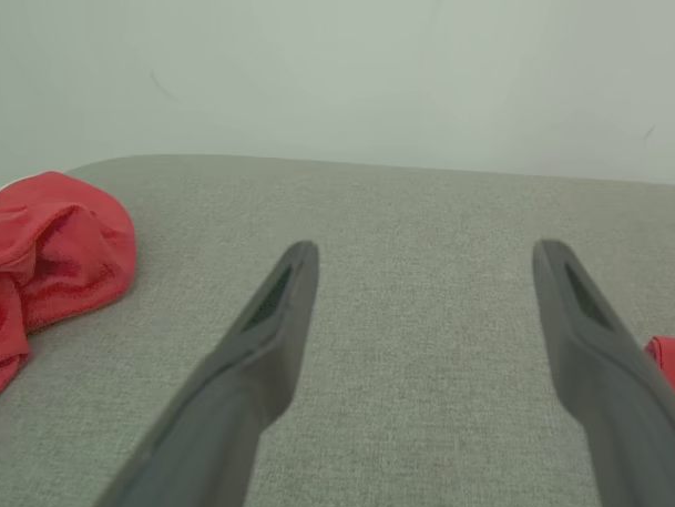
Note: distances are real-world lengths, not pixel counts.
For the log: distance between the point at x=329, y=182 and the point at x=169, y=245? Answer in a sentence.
Measured in 3D, the distance from the point at x=329, y=182 to the point at x=169, y=245 is 0.142 m.

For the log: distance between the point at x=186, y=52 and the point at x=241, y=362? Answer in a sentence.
Measured in 3D, the distance from the point at x=186, y=52 to the point at x=241, y=362 is 0.608 m.

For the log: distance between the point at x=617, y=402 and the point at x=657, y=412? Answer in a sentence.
Measured in 3D, the distance from the point at x=617, y=402 to the point at x=657, y=412 is 0.005 m.

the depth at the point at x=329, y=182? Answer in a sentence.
In this image, the depth of the point at x=329, y=182 is roughly 0.451 m.

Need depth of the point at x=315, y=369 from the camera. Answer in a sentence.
The distance between the lens and the point at x=315, y=369 is 0.268 m.

